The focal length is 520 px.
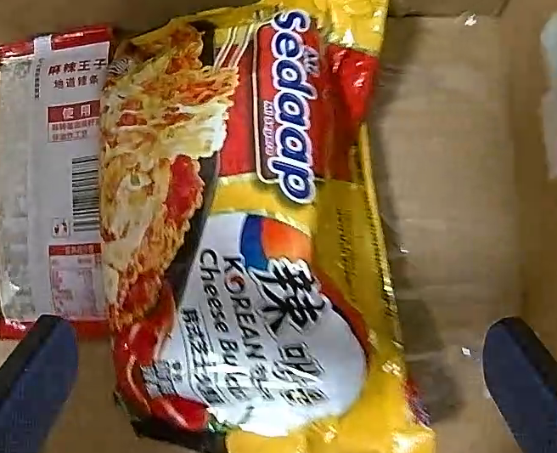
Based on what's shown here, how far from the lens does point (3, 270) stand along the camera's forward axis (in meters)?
0.209

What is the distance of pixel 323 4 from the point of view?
171 mm

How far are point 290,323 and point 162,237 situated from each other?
51 mm

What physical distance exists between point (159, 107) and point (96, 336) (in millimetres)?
99

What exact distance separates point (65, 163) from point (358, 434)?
160mm

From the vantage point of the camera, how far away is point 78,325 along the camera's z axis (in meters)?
0.208

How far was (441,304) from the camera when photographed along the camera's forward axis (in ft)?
0.623

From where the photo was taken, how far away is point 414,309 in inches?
7.52

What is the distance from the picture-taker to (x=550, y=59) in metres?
0.150

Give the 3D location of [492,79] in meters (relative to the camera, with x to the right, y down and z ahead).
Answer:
(0.087, -0.058, 0.196)

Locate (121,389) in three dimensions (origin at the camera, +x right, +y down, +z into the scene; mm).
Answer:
(-58, 62, 185)

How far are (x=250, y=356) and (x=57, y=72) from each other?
0.490 ft

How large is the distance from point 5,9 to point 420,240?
197 millimetres

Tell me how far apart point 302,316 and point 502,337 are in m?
0.070

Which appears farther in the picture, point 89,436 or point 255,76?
point 89,436

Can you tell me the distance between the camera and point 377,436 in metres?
0.167

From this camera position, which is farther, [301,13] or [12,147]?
[12,147]

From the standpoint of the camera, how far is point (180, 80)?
18.0cm

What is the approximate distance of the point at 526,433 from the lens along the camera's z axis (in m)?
0.087

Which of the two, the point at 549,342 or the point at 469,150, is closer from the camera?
the point at 549,342

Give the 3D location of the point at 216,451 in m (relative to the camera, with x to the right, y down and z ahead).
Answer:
(-0.022, 0.081, 0.175)
